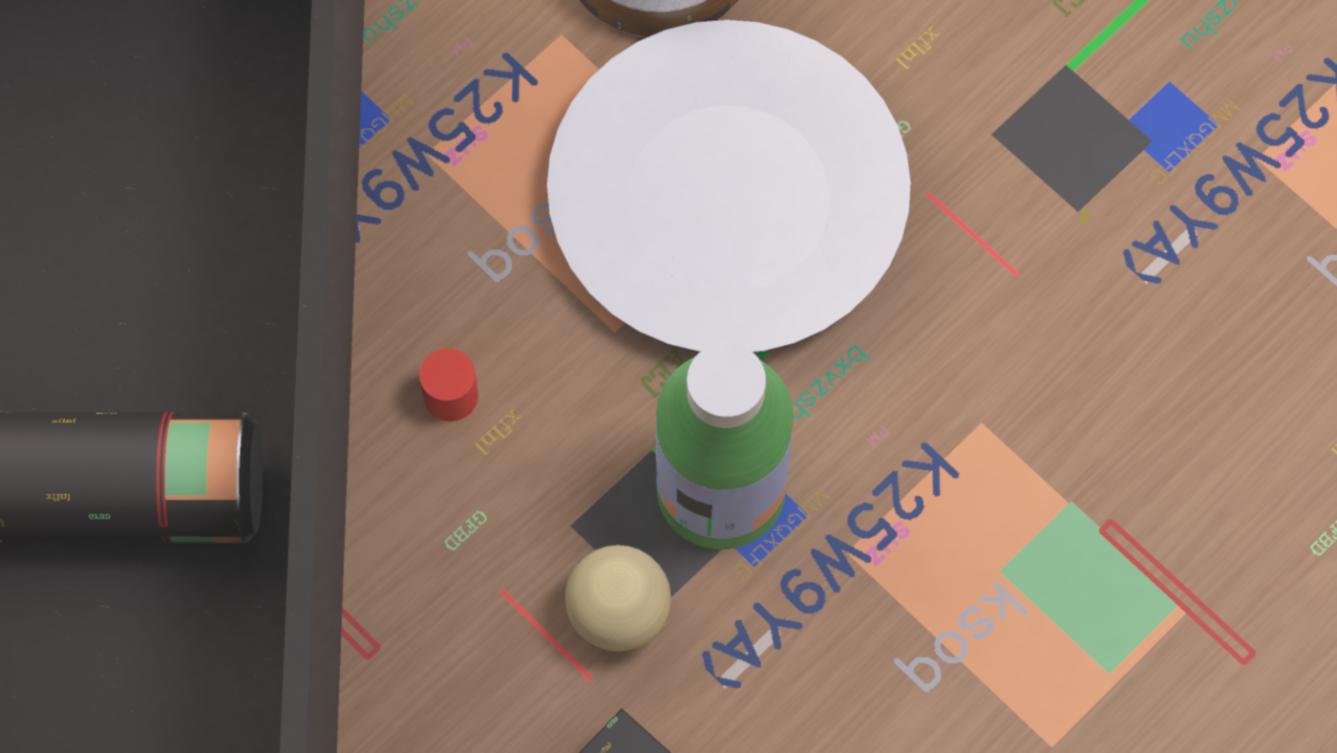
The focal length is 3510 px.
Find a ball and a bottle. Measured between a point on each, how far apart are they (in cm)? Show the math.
Ball: pixel (618, 598), depth ~ 140.0 cm
Bottle: pixel (723, 447), depth ~ 135.7 cm
Offset in the image plane ~ 7.4 cm
Depth offset = 140.0 - 135.7 = 4.3 cm
Total distance = sqrt(offset in the image plane**2 + depth offset**2) = sqrt(7.4**2 + 4.3**2) = 8.6 cm
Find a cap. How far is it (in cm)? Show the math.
Location: (449, 384)
Edge pixels: (443, 349), (455, 421)
Span in pixels = sqrt((455 - 443)**2 + (421 - 349)**2) = 73 px
Real span ~ 3.1 cm
Depth = focal length * real span / span in pixels = 3510 * 3.1 / 73 = 149.1 cm
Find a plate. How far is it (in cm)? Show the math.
Location: (729, 185)
Edge pixels: (547, 182), (909, 188)
Span in pixels = sqrt((909 - 547)**2 + (188 - 182)**2) = 362 px
Real span ~ 15.4 cm
Depth = focal length * real span / span in pixels = 3510 * 15.4 / 362 = 149.3 cm
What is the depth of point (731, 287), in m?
1.488
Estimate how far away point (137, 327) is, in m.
1.482
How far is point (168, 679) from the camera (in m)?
1.428
